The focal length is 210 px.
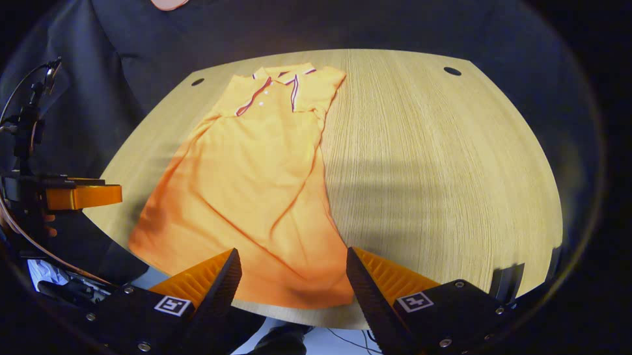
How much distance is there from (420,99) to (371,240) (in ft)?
1.077

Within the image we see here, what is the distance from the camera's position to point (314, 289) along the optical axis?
0.205m

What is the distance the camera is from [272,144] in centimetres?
33.1

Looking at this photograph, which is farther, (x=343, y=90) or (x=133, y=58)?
(x=133, y=58)

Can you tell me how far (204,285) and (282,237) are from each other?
0.513ft

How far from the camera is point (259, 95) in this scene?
1.401 feet

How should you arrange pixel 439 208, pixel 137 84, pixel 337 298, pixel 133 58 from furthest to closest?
pixel 137 84 → pixel 133 58 → pixel 439 208 → pixel 337 298

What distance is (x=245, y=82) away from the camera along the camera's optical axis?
477mm

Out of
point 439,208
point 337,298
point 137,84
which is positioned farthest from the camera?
point 137,84

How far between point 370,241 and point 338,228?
1.68 inches

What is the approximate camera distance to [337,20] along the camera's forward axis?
1.489 ft

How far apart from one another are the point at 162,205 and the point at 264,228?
18.7cm

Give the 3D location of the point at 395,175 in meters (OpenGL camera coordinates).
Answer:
(0.112, 0.001, -0.278)

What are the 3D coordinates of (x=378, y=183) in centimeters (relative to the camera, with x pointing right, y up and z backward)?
(8.5, -1.0, -27.4)

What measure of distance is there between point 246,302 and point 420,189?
277mm

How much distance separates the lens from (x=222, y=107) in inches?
16.36

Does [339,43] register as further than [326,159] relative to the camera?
Yes

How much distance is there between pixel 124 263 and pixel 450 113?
4.317 ft

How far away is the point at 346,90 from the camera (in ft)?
1.335

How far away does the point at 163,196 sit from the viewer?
0.924 feet

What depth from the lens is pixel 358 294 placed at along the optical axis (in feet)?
0.371

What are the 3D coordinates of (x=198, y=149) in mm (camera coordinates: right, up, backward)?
(-220, 59, -343)

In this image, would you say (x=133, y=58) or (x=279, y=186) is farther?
(x=133, y=58)
